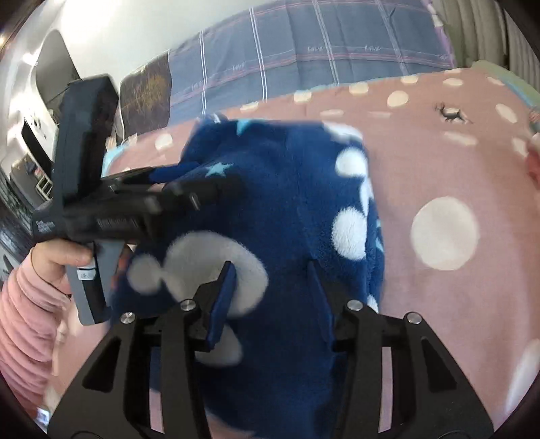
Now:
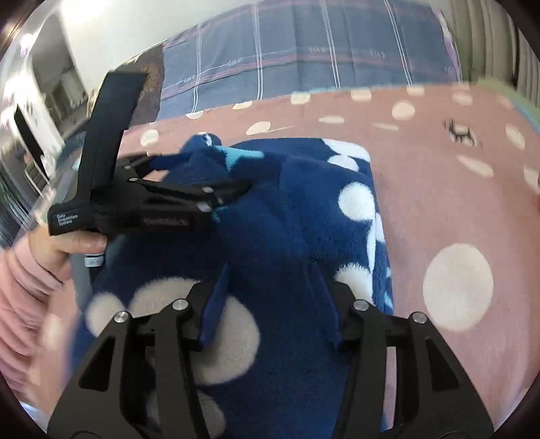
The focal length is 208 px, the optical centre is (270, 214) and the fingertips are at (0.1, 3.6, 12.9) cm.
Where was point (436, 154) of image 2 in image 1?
[426, 133]
